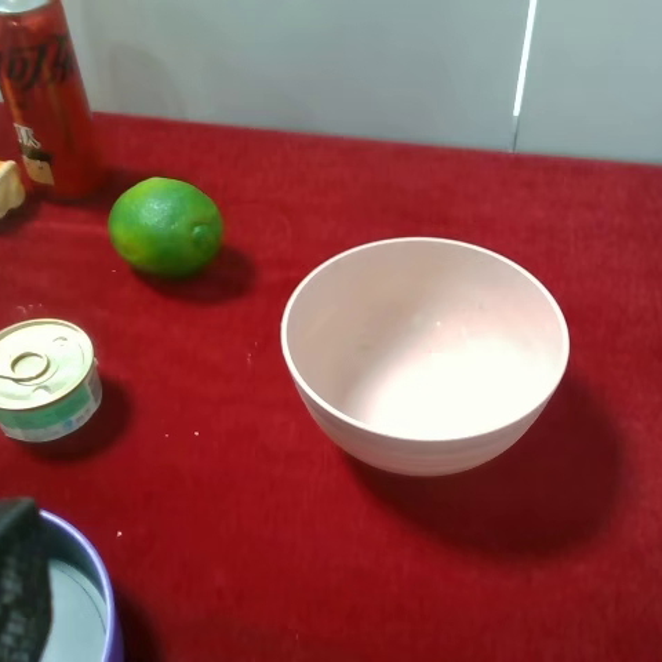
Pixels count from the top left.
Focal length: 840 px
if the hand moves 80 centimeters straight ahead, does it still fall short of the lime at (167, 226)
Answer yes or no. No
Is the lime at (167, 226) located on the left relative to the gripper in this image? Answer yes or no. Yes
